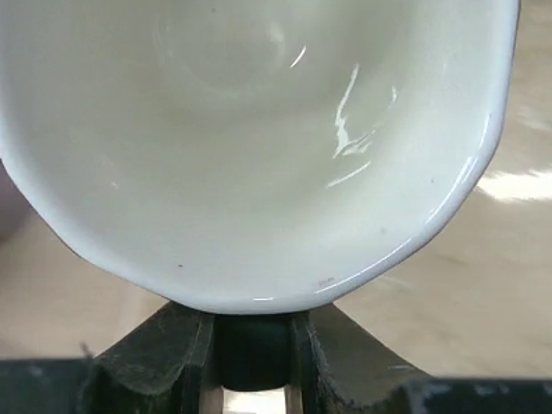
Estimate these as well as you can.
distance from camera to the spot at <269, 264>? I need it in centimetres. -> 10 centimetres
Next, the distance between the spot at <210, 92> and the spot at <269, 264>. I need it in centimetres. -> 4 centimetres
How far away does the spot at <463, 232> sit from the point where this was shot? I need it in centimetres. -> 32 centimetres
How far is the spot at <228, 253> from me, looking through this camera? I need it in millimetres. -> 99 millimetres
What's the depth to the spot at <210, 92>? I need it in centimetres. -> 11 centimetres
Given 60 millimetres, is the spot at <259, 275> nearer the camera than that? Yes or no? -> no
